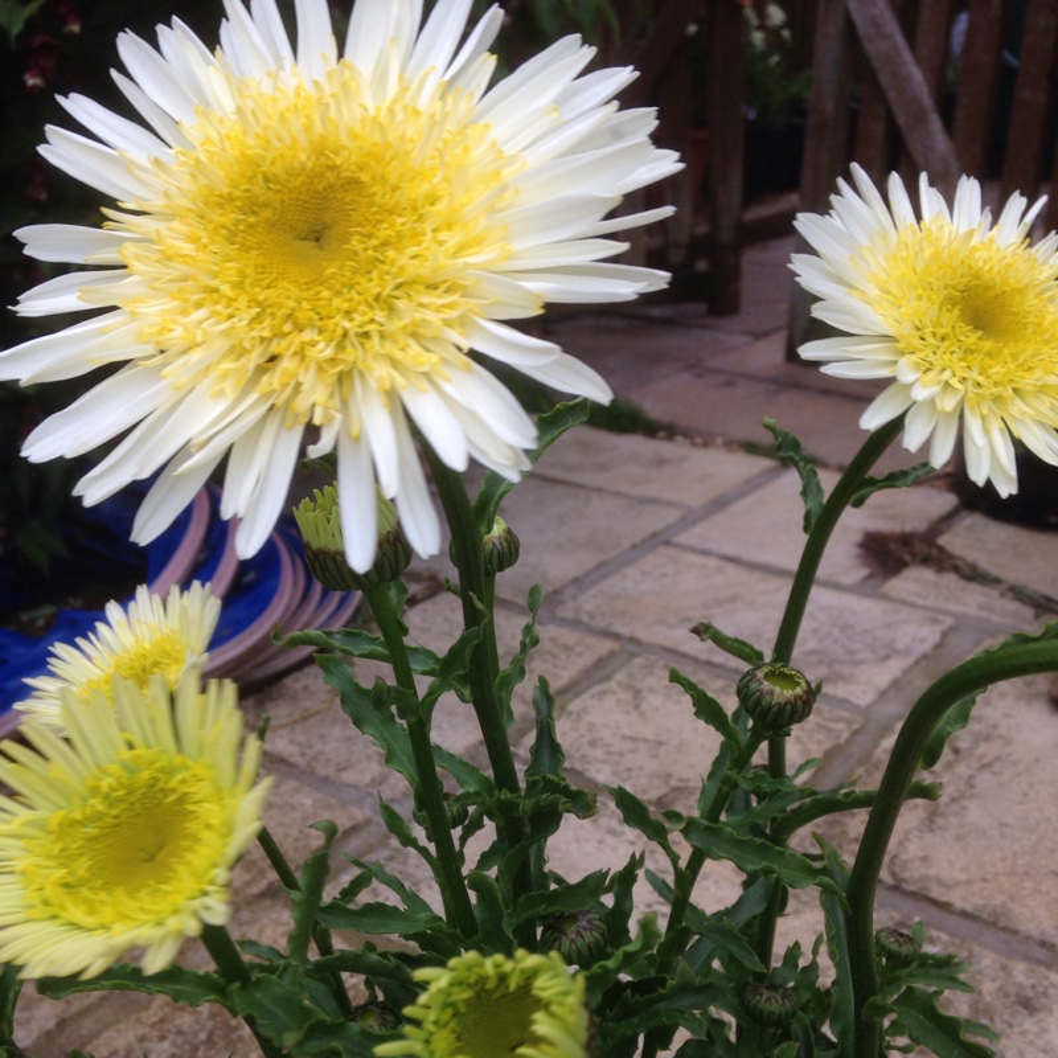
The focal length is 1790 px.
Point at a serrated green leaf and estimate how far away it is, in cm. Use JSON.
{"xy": [143, 983], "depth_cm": 37.1}
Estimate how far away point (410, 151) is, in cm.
37.6
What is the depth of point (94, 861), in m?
0.332
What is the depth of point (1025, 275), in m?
0.446
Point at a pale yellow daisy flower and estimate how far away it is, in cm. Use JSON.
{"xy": [128, 650], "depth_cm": 42.3}
